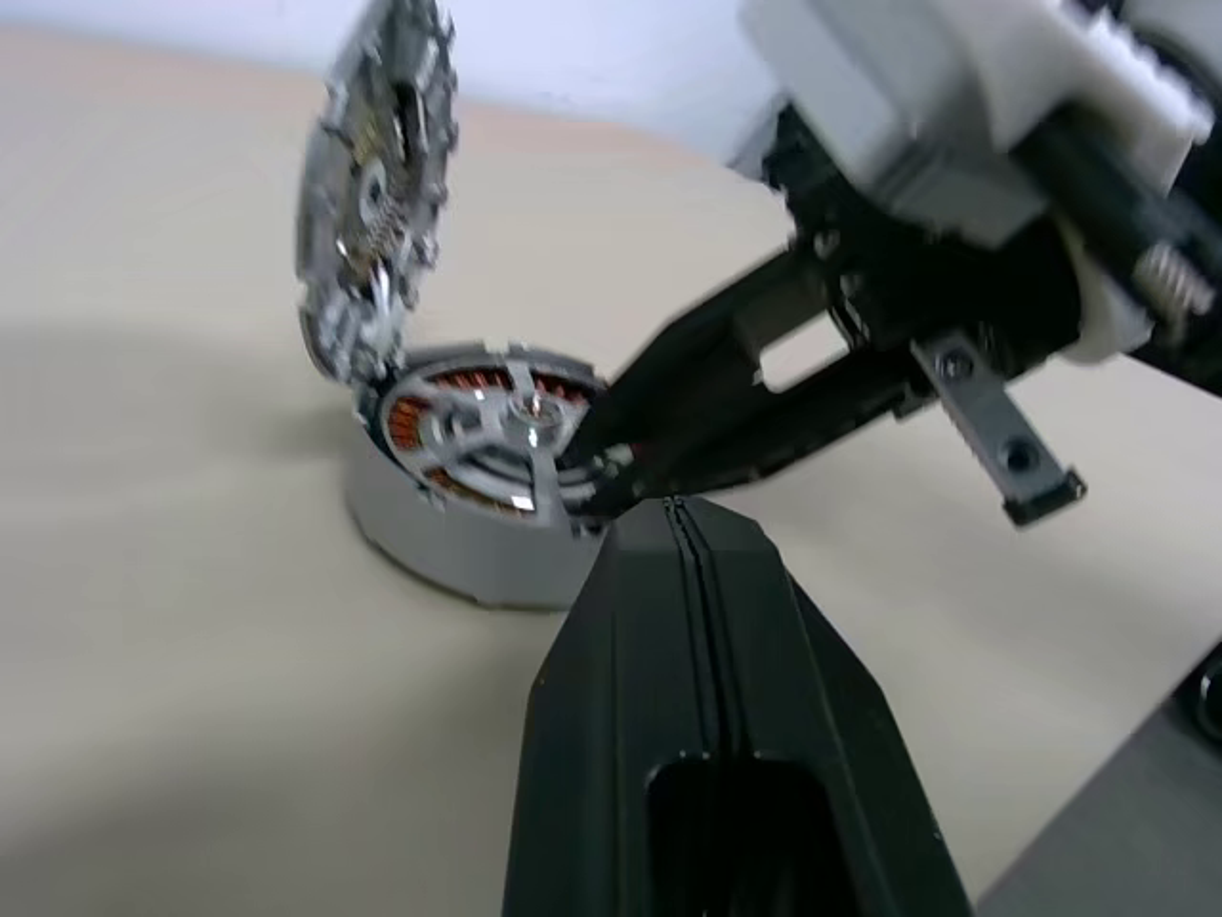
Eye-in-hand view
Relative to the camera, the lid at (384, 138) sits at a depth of 15.2 cm.
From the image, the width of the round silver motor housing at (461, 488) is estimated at 6.2 cm.
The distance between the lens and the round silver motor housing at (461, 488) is 17.6 cm.
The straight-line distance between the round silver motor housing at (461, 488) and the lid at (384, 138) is 7.7 cm.
